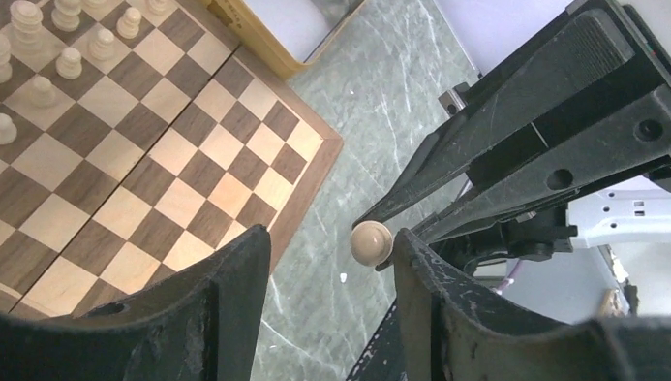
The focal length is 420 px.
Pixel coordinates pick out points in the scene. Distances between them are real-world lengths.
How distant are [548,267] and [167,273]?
63.3 cm

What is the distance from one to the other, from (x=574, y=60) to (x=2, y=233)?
332 millimetres

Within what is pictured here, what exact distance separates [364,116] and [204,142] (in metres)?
0.217

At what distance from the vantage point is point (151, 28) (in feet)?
1.142

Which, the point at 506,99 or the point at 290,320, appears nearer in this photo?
the point at 506,99

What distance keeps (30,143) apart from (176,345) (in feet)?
0.953

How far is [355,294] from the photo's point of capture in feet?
1.509

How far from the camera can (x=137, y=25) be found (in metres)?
0.331

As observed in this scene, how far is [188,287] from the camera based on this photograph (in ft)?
0.289

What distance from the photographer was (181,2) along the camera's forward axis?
0.366m

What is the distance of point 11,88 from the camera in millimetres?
285

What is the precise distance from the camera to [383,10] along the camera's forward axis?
1.858 feet

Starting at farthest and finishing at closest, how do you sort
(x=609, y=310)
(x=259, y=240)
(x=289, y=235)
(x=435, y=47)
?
(x=609, y=310) → (x=435, y=47) → (x=289, y=235) → (x=259, y=240)

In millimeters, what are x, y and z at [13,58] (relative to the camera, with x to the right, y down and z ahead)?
(-222, -91, 289)

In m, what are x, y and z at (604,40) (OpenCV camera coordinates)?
(0.092, -0.051, 0.138)

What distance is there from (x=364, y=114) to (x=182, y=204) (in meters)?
0.256

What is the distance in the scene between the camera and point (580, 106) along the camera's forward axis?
15.9 cm

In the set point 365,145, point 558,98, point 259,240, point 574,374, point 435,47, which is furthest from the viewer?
point 435,47

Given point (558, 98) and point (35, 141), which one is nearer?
point (558, 98)

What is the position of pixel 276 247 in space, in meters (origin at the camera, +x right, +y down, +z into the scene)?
(-0.053, 0.052, 0.385)

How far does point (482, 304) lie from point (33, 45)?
0.337 meters

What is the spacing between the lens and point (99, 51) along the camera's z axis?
0.312 metres

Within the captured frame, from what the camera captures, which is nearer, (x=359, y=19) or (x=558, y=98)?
(x=558, y=98)
